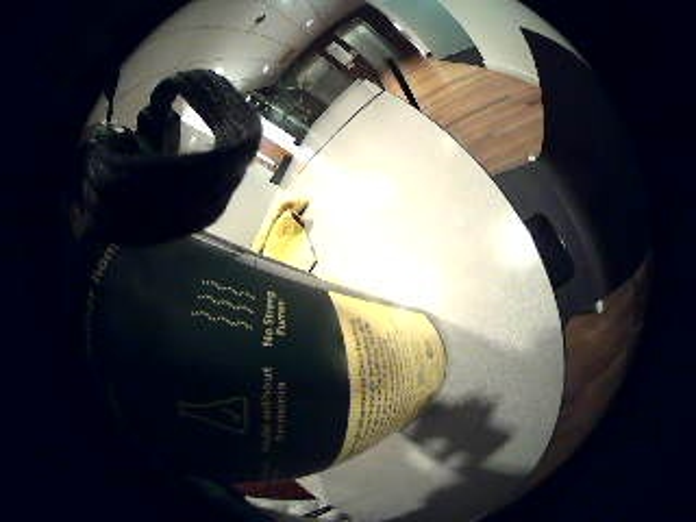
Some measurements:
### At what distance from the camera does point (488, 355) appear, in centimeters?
3 centimeters.

